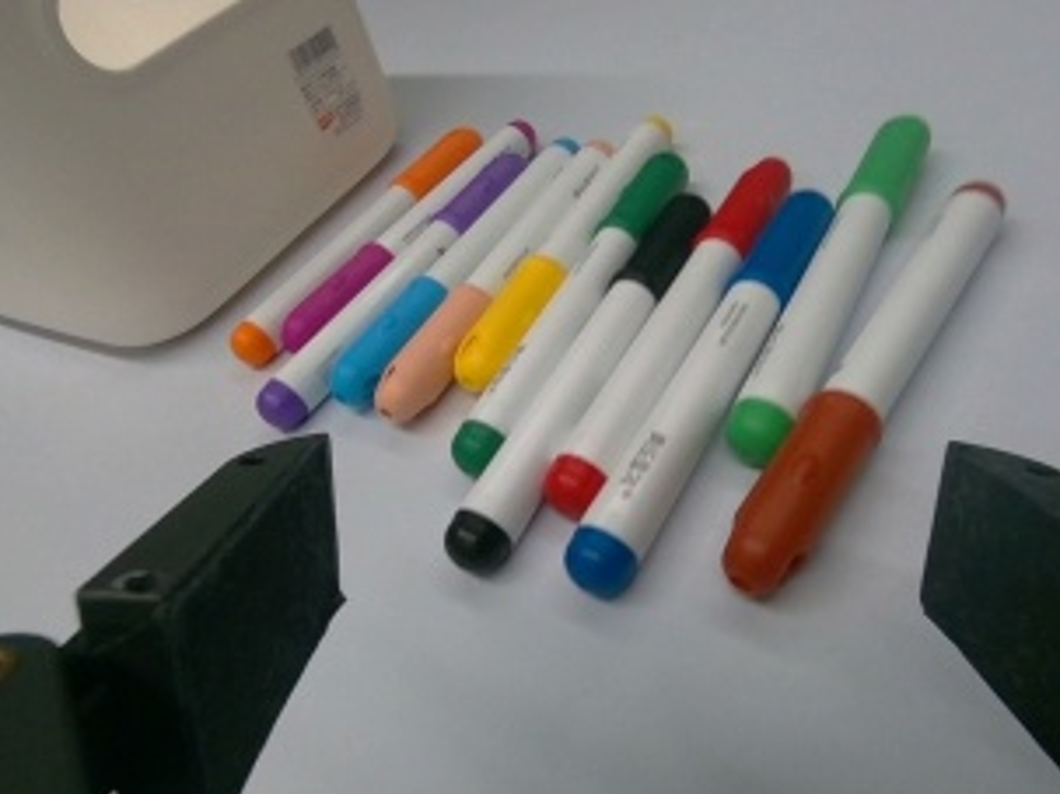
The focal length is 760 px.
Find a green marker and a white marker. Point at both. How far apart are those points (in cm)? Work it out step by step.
Green marker: pixel (788, 369), depth ≈ 17.6 cm
White marker: pixel (596, 445), depth ≈ 17.6 cm
Offset across the image ≈ 4.8 cm
Depth offset = 17.6 - 17.6 = 0.0 cm
Total distance = √(offset across the image² + depth offset²) = √(4.8² + 0.0²) = 4.8 cm
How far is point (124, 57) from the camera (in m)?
0.429
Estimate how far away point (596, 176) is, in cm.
26.3
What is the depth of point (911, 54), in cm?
28.9
